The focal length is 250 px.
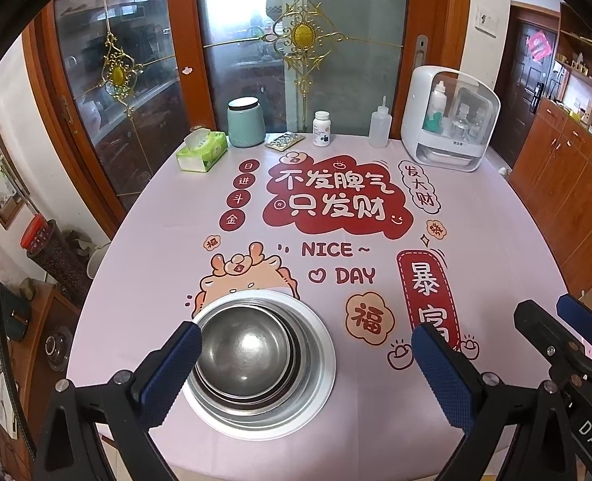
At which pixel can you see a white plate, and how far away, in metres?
(320, 346), 0.328 metres

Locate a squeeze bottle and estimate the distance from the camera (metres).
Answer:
(379, 125), 0.658 metres

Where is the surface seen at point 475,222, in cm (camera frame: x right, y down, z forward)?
(43.8, -5.1, 50.3)

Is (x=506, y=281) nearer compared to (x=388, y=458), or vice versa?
(x=388, y=458)

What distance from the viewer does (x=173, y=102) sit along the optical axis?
0.733m

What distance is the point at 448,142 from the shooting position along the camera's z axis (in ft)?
1.840

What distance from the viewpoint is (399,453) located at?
229 millimetres

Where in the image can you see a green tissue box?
[201,152]

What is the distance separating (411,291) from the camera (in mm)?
396

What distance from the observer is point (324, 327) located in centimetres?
34.4

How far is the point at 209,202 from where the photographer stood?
1.836 ft

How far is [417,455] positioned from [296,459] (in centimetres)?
17.1

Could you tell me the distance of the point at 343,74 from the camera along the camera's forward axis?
25.26 inches

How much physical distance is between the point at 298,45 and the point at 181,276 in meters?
0.682

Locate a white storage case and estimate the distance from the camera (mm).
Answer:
(449, 119), 553 mm

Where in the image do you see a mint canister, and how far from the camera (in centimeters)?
(246, 121), 65.3 centimeters

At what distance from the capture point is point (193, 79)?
629 mm

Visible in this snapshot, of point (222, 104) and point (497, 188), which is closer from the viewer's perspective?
point (497, 188)

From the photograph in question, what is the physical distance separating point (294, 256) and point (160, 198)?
1.311ft

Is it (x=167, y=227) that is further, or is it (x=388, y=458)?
(x=167, y=227)

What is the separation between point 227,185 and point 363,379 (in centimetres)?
51.2

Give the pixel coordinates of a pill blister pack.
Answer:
(285, 141)

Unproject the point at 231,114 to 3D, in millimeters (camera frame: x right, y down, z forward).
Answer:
(-187, -361, 641)
